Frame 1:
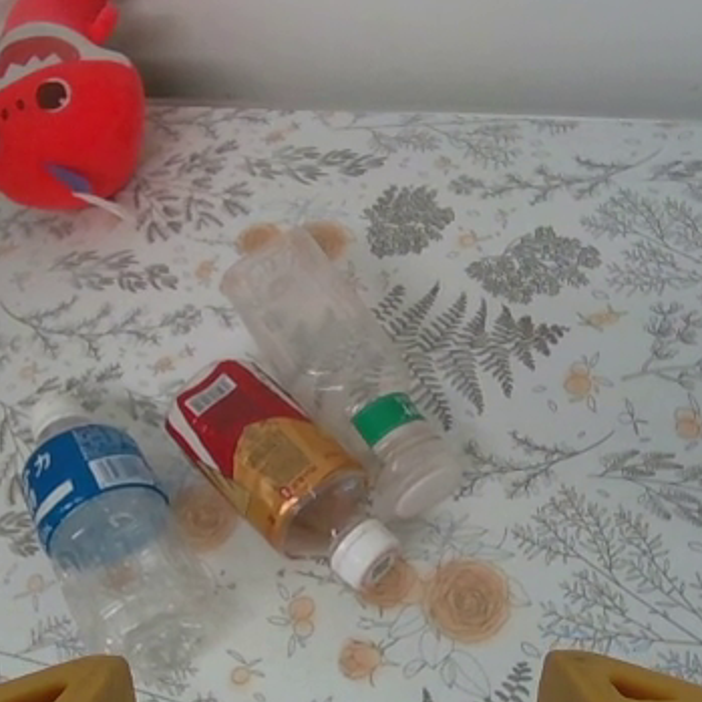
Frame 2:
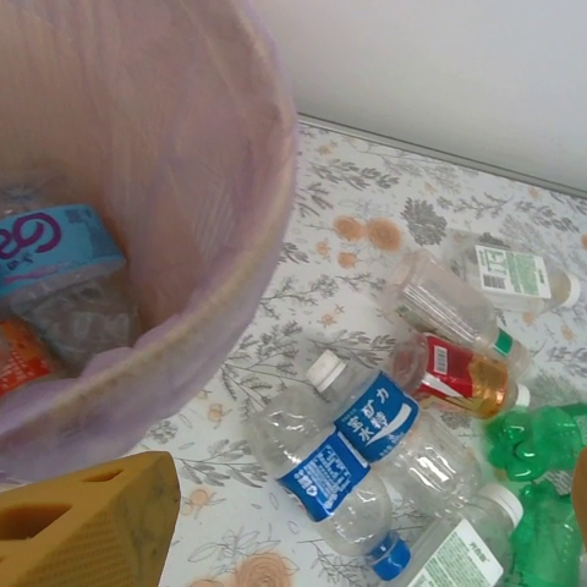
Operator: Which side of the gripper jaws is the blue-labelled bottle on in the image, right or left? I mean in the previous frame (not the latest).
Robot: Left.
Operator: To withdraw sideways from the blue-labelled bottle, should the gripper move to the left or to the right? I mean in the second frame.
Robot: Left.
